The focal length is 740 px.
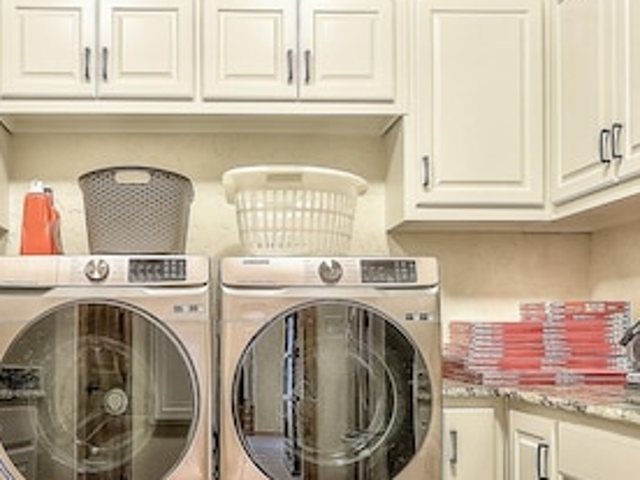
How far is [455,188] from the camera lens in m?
2.72

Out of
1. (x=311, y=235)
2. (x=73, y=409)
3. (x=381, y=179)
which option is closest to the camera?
(x=73, y=409)

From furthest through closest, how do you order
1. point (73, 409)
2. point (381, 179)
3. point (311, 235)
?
point (381, 179) > point (311, 235) > point (73, 409)

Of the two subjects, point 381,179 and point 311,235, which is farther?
point 381,179

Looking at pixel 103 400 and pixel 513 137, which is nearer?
pixel 103 400

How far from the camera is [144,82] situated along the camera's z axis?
8.40 ft

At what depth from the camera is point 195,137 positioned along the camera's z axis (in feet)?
9.60

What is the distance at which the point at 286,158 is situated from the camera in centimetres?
297

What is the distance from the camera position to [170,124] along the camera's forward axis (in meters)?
2.83

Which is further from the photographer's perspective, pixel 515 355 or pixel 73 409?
pixel 515 355

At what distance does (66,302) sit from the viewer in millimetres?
2083

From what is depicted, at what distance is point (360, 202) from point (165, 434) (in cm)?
129

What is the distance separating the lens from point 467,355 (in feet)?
8.93

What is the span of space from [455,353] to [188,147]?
128cm

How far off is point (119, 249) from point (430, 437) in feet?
3.65

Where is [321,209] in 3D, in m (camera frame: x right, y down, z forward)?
(-0.01, -0.09, 2.51)

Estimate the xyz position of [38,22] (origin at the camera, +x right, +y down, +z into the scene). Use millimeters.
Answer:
(-961, -735, 2525)

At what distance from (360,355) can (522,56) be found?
1.24 meters

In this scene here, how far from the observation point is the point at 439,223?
2839mm

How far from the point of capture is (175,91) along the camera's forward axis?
8.44 feet

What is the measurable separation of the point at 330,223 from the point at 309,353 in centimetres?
50

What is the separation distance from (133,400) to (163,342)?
19cm

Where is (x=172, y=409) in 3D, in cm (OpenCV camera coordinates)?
(-44, 50, 212)
